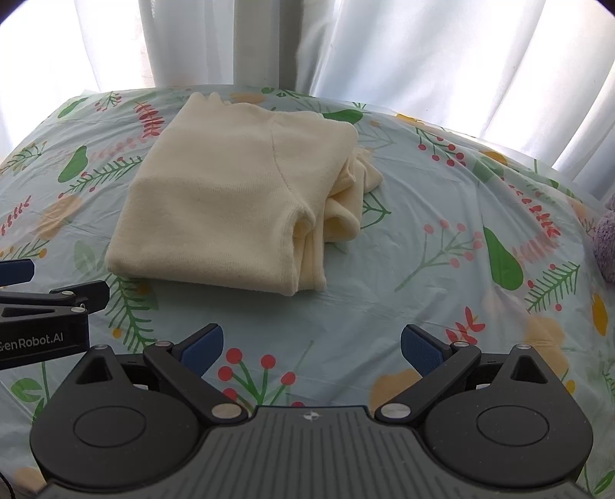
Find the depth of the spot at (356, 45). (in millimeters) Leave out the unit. 364
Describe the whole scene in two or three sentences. A partly folded cream cloth item lies on a table covered with a pale cloth printed with leaves, berries and other plant shapes. Light white curtains hang behind the table, and part of a purple, textured object shows at the right edge. Dark gripper fingers with blue pads reach in from the bottom, and another black device enters from the left.
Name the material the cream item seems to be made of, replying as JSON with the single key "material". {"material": "fabric"}
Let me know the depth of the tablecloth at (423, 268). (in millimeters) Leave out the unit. 258
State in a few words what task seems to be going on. folding a cream garment or cloth
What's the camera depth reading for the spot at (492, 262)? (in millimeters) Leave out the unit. 270
